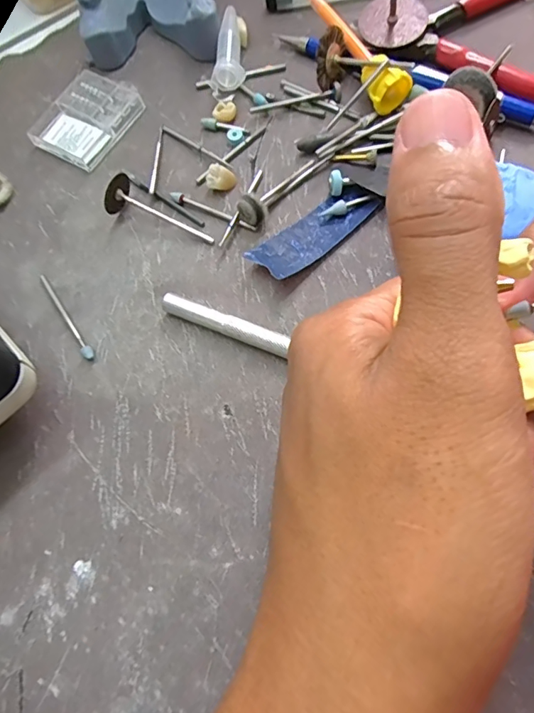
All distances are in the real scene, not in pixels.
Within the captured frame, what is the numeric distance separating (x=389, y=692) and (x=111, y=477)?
12.6cm

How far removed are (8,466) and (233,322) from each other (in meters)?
0.10

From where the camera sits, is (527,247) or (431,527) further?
(527,247)

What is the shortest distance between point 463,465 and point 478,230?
0.133 ft

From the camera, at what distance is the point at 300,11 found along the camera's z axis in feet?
0.79

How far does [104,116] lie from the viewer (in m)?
0.22

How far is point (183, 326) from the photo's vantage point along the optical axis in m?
0.18

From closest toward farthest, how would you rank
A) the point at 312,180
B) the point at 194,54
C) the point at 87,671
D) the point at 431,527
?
the point at 431,527 → the point at 87,671 → the point at 312,180 → the point at 194,54

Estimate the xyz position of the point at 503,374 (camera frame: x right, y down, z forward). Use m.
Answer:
(0.040, 0.003, 0.073)

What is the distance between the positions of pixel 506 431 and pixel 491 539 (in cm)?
1.8

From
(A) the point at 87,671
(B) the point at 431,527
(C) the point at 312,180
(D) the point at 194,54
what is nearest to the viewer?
(B) the point at 431,527

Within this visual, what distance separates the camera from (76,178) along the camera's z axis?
21.9 centimetres

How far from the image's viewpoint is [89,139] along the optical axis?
0.22 metres

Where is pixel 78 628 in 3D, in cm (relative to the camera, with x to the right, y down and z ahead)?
(-6.1, 8.9, 15.0)

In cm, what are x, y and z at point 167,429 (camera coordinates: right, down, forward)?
(-3.7, 2.7, 17.1)

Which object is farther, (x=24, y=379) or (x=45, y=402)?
(x=45, y=402)

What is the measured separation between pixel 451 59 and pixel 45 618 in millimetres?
283

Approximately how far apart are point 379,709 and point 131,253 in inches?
7.19

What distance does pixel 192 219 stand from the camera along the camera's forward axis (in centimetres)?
20.4

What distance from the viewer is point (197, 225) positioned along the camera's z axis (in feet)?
0.66

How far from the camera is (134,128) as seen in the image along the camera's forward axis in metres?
0.23

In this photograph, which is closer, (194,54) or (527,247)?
(527,247)

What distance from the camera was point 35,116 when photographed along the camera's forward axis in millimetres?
235
